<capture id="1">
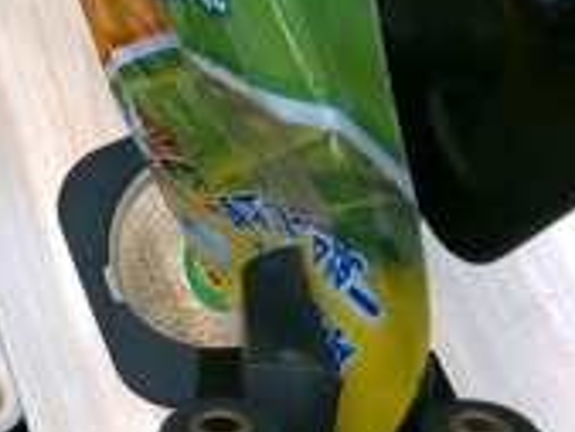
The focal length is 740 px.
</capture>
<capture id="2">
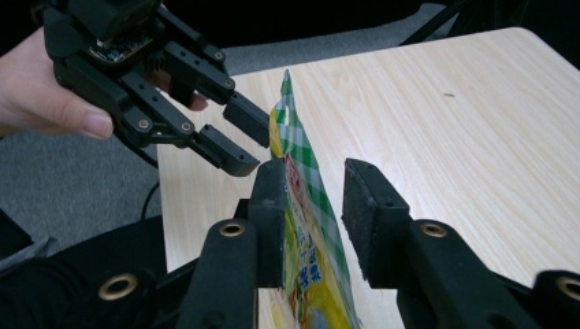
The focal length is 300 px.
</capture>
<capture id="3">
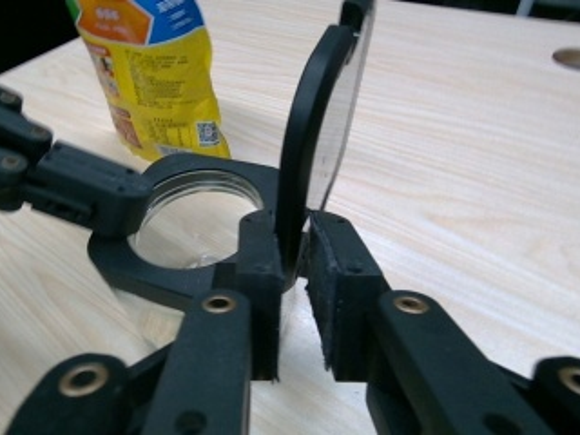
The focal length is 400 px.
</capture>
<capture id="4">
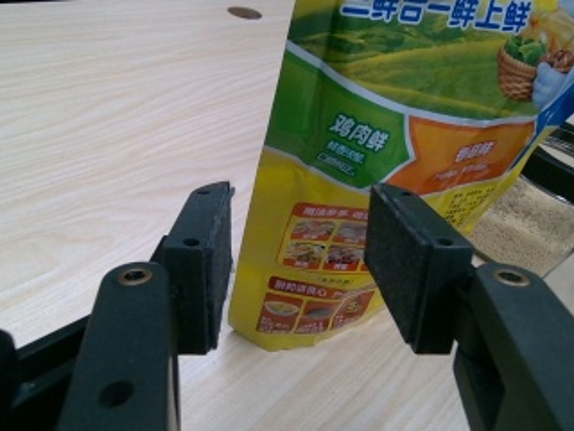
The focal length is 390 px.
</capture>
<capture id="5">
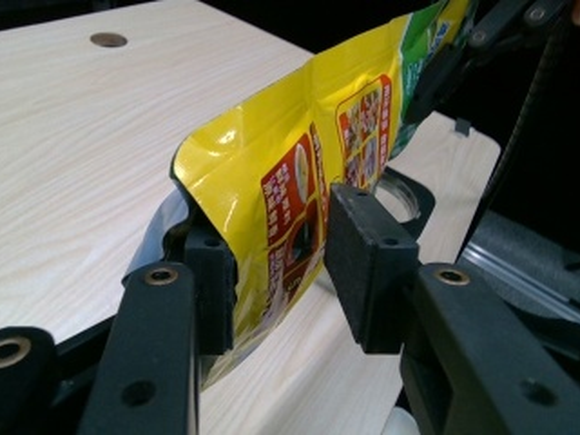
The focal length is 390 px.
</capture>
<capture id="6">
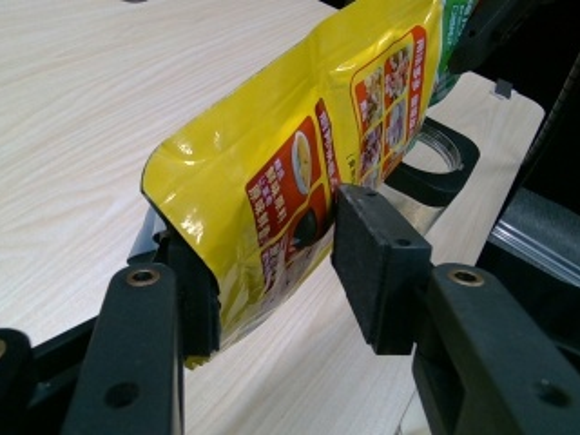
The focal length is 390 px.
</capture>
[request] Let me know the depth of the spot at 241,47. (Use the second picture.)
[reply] The camera sees the spot at 241,47 at a depth of 130.2 centimetres.
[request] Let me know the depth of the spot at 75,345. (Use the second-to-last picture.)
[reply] The camera is separated from the spot at 75,345 by 6.5 centimetres.
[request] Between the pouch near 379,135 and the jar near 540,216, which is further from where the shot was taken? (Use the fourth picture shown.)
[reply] As for the jar near 540,216 and the pouch near 379,135, the farther away is the jar.
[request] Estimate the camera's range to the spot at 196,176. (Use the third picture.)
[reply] Along the camera's viewing axis, the spot at 196,176 is 17.7 centimetres out.
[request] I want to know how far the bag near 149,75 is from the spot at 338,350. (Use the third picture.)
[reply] Taking depth into account, the bag near 149,75 and the spot at 338,350 are 22.4 centimetres apart.
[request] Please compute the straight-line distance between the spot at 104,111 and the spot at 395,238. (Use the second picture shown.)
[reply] From the spot at 104,111 to the spot at 395,238 it is 16.2 centimetres.
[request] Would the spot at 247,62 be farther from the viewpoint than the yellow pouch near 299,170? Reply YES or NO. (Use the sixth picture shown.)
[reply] YES
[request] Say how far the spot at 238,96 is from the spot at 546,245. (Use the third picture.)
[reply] distance from the spot at 238,96 to the spot at 546,245 is roughly 27.8 centimetres
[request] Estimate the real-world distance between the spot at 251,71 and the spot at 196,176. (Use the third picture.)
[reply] Measured point to point, the spot at 251,71 and the spot at 196,176 are 27.4 centimetres apart.
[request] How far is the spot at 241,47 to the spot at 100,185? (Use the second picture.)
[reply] The vector from the spot at 241,47 to the spot at 100,185 has a length of 78.6 centimetres.
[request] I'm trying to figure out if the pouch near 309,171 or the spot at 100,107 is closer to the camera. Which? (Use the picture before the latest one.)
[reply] From the camera's viewpoint, the closer of the pouch near 309,171 and the spot at 100,107 is the pouch near 309,171.
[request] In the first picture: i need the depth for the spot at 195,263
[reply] The camera sees the spot at 195,263 at a depth of 19.4 centimetres.
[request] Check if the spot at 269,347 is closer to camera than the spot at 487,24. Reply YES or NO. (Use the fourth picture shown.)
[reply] NO
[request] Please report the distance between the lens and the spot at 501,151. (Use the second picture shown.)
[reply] The depth at the spot at 501,151 is 35.1 centimetres.
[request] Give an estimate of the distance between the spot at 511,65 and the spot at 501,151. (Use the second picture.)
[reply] The spot at 501,151 lies at a distance from the spot at 511,65 of about 17.4 centimetres.
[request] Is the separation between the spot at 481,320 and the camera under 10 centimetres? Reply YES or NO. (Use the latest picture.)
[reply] YES
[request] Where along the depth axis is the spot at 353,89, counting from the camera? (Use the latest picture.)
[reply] The picture puts the spot at 353,89 at a depth of 11.5 centimetres.
